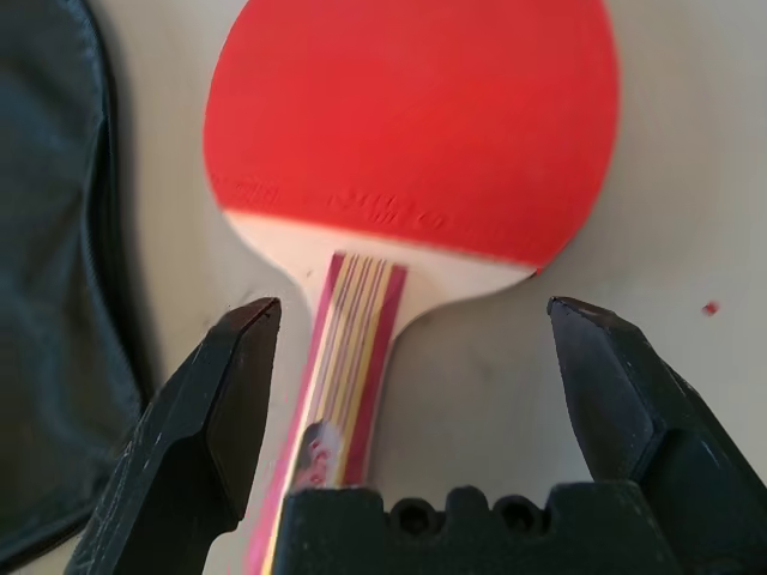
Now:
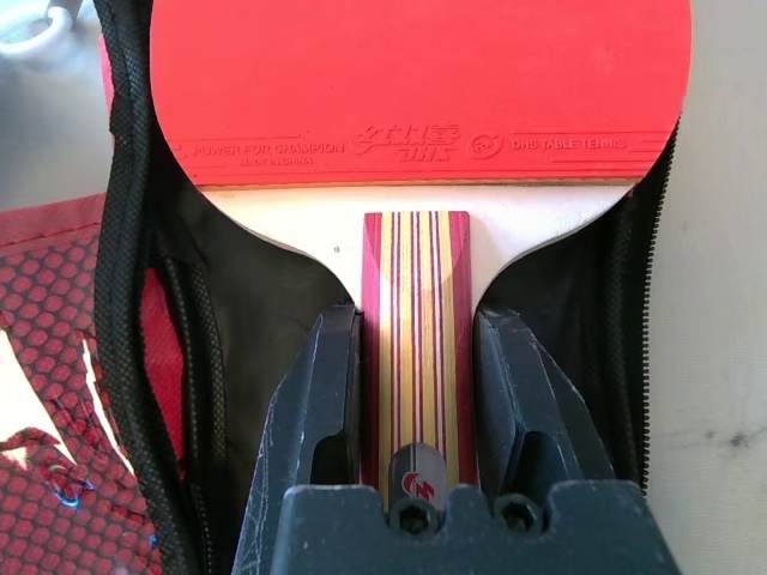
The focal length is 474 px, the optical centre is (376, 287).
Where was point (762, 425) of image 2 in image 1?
[225, 288]
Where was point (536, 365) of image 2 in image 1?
on the gripper
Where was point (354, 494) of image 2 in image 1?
on the gripper
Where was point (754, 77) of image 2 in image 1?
[180, 53]
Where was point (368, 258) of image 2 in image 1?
moved
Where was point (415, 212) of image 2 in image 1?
moved
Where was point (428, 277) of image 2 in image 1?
moved
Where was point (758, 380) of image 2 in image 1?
[218, 258]
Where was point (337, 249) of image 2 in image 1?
moved
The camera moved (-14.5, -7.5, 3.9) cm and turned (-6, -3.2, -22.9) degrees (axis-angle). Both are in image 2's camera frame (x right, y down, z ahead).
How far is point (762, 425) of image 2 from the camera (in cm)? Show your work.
Same point in image 1: (225, 288)
Lens distortion: small
With the camera's turn undone = (225, 288) rotated by (6, 3.2, 22.9) degrees = (273, 186)
Parallax in x = 273 - 762 = -489 px
Pixels from centre = 273 - 376 = -103 px
Depth = (focal length * move right - pixels from centre * move ahead) / parallax = (474 * (-14.5) - (-103) * 3.9) / (-489) = (-6873 - (-401.7)) / (-489) = -6471.3 / (-489) = 13.2 cm
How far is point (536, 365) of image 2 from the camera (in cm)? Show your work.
Same point in image 1: it moves with the camera, so can't triangulate
Estimated depth ≈ 9.3 cm
